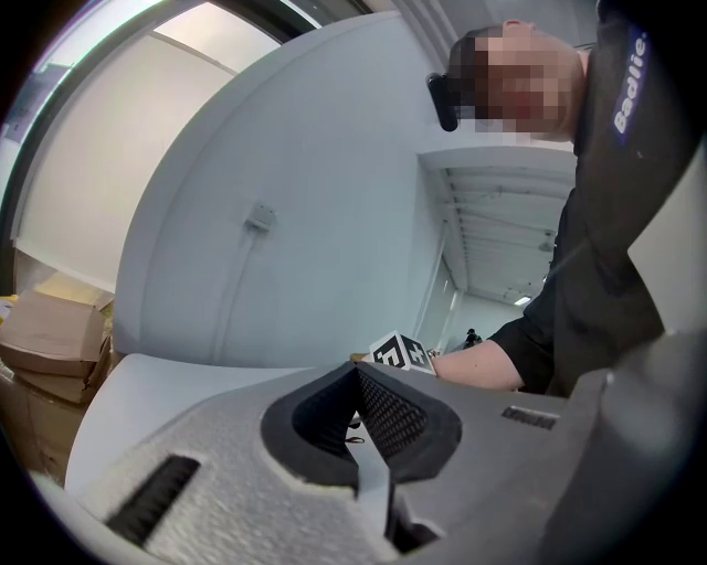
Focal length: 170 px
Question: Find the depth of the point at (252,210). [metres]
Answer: 0.484 m

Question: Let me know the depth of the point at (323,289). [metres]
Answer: 0.775 m

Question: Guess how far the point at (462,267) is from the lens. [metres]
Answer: 3.192 m

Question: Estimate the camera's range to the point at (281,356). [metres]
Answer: 0.665 m

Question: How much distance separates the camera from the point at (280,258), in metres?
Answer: 0.596 m

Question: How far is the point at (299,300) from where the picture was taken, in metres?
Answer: 0.693 m

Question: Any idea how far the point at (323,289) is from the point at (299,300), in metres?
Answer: 0.127 m

